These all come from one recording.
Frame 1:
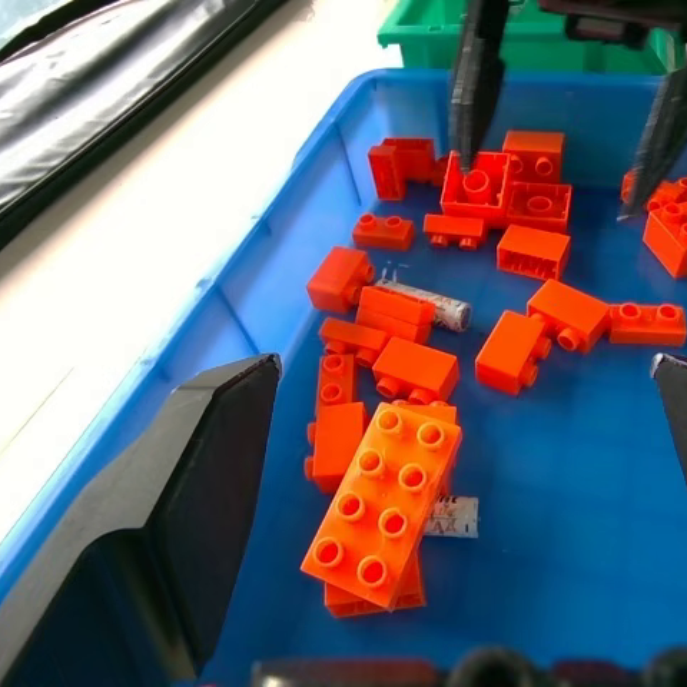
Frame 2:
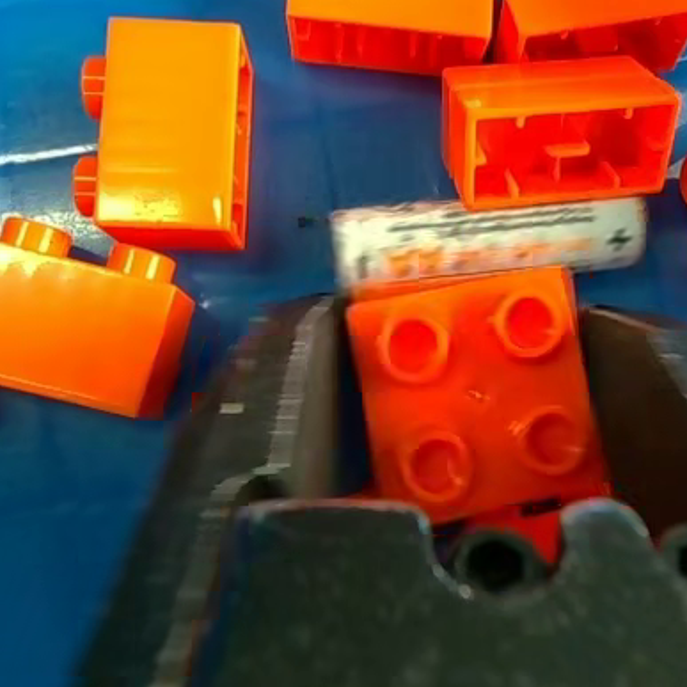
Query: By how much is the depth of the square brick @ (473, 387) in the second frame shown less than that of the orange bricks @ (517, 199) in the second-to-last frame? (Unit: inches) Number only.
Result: 7.0
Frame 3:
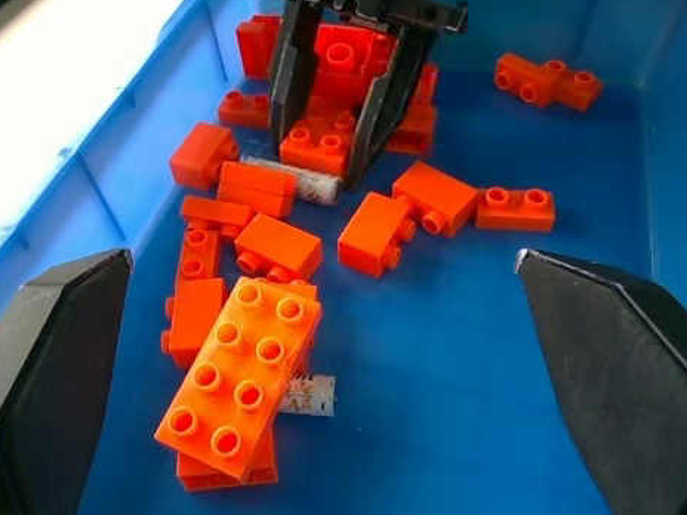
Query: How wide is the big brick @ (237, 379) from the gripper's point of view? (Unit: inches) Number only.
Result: 1.2
